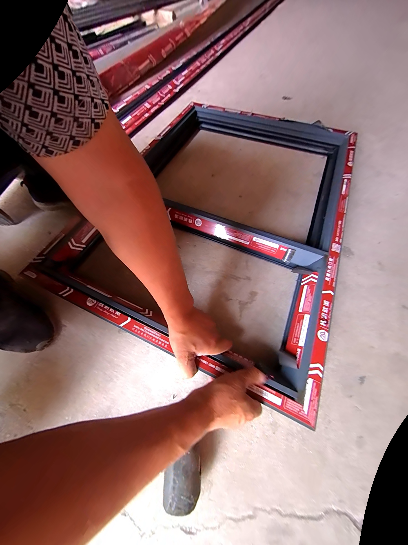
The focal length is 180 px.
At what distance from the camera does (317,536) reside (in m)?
0.282

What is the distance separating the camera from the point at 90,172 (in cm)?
17.8

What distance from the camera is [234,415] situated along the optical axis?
0.252 meters

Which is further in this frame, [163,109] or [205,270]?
[163,109]

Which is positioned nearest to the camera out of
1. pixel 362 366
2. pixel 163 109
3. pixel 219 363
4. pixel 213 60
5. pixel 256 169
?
pixel 219 363

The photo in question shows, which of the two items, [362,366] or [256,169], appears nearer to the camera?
[362,366]

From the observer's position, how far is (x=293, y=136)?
2.365 feet

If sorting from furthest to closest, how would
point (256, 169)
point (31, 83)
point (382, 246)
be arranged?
point (256, 169)
point (382, 246)
point (31, 83)

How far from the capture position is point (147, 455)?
17.5cm

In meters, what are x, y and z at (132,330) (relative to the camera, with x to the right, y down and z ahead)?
(-0.151, 0.123, 0.370)

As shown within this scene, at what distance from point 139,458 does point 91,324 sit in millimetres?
357

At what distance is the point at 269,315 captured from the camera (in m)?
0.449

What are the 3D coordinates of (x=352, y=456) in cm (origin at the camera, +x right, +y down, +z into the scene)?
(27.7, 34.2, 32.7)

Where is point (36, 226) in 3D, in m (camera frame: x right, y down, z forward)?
(-0.563, -0.156, 0.587)

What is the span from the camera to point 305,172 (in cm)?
69.6

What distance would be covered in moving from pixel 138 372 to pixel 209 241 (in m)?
0.396

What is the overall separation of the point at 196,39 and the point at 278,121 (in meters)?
1.060

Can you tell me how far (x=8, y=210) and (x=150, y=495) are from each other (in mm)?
913

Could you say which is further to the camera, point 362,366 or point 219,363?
point 362,366

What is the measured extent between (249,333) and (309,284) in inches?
7.41

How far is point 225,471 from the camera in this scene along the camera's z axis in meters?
0.320

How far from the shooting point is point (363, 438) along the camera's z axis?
1.110 feet

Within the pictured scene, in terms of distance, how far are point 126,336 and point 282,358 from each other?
36.4 cm
